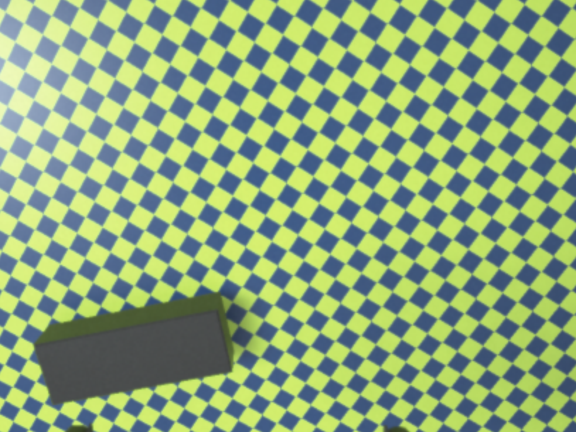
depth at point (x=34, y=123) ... 24.3 centimeters.
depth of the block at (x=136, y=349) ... 24.4 centimeters.
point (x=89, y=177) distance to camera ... 25.0 centimeters.
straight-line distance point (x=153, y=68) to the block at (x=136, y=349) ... 11.8 centimeters.
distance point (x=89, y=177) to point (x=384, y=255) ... 13.4 centimeters.
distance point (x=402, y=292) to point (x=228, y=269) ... 7.9 centimeters.
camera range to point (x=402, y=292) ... 27.1 centimeters.
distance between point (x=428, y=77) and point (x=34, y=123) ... 16.6 centimeters.
